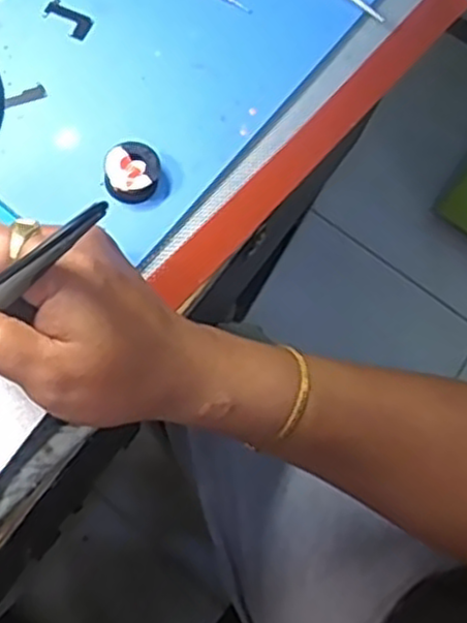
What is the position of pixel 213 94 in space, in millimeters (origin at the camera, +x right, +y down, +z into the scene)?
(-12, -137, 458)

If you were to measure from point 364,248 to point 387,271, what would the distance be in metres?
0.06

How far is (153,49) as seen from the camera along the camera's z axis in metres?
0.46

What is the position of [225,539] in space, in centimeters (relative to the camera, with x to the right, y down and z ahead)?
(-1.1, 18.3, 67.3)

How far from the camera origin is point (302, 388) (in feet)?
1.29

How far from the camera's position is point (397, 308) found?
1.38 metres

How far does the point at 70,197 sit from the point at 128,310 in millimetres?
116

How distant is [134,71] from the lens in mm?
455

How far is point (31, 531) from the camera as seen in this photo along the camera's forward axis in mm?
577

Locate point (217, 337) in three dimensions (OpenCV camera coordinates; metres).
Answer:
(-0.009, 0.011, 0.385)

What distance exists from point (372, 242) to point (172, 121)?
96.8 centimetres

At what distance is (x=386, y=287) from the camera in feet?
4.53

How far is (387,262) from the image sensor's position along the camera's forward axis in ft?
4.52

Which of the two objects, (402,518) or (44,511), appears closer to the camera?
(402,518)

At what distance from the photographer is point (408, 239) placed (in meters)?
1.39

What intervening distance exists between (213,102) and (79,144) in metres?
0.09

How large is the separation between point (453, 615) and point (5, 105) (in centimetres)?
39.2

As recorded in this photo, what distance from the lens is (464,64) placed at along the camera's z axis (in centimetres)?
157.3

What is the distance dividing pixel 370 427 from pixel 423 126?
124.0 centimetres
